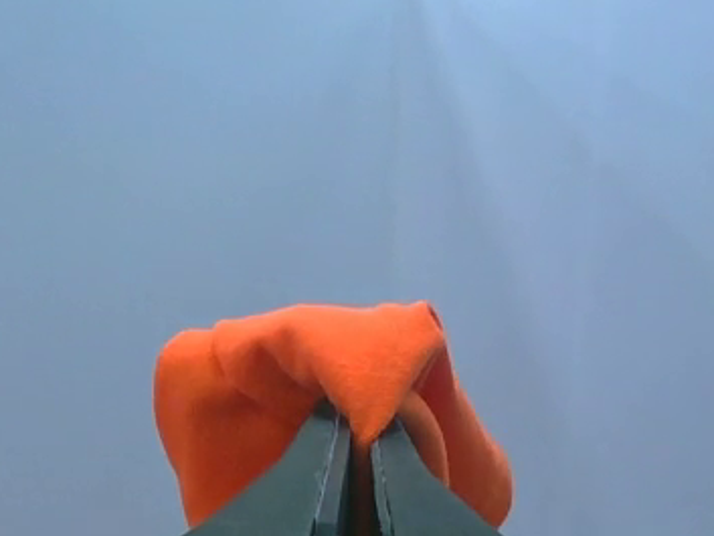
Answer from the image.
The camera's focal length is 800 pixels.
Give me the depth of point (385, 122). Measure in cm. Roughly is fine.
roughly 98 cm
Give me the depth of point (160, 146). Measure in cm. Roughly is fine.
roughly 71 cm
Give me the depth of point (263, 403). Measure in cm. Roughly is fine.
roughly 14 cm
